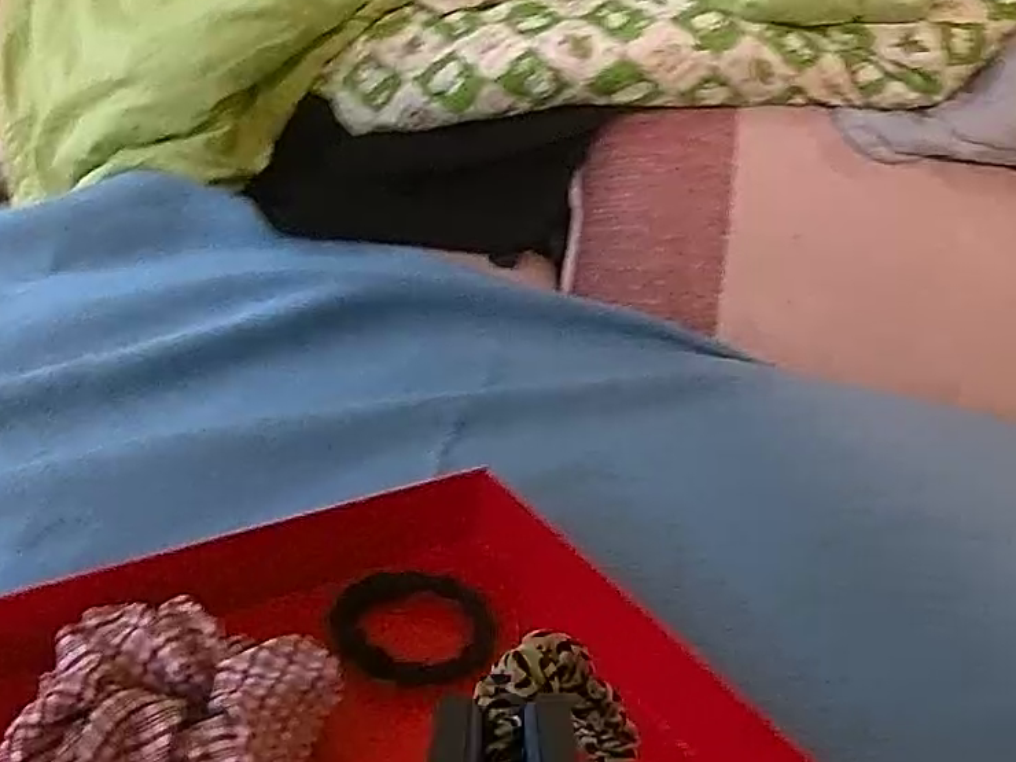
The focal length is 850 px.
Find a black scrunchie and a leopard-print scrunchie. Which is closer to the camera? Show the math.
Black scrunchie: pixel (400, 584), depth: about 30.6 cm
Leopard-print scrunchie: pixel (537, 665), depth: about 13.5 cm
Compare the depths: 13.5 < 30.6
Closer: leopard-print scrunchie
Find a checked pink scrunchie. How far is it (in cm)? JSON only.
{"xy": [155, 709], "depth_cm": 21.1}
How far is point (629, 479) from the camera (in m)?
0.409
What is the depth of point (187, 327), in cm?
42.0
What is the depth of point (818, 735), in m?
0.288
